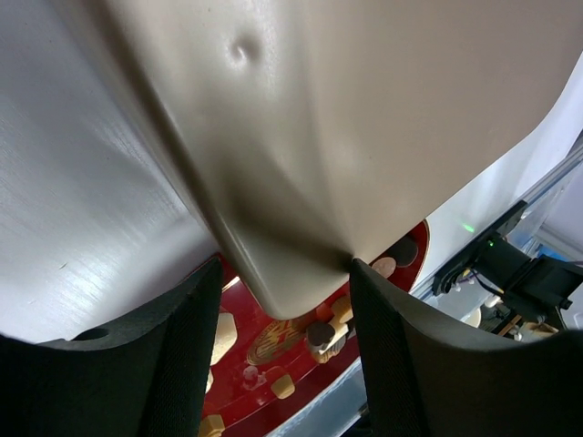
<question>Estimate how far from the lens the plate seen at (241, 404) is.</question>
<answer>The range from the camera to the plate seen at (241, 404) is 0.35m.</answer>
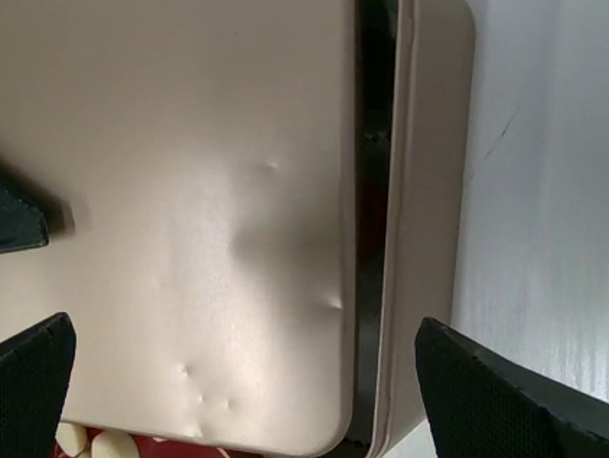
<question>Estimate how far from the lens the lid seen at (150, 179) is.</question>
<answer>The range from the camera to the lid seen at (150, 179) is 0.19m.</answer>
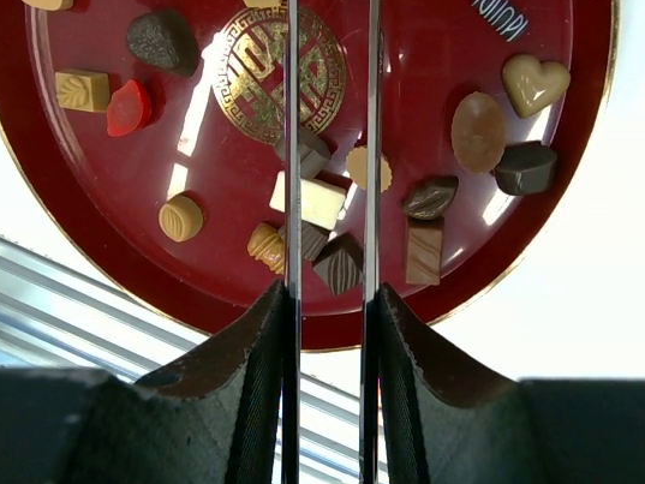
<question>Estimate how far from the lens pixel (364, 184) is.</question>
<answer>The range from the camera to pixel (364, 184) is 0.23m.</answer>
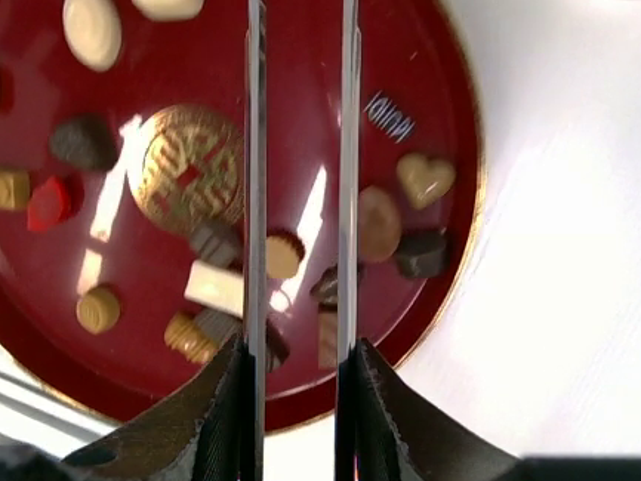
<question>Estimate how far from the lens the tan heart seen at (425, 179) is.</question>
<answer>The range from the camera to the tan heart seen at (425, 179) is 0.29m.</answer>
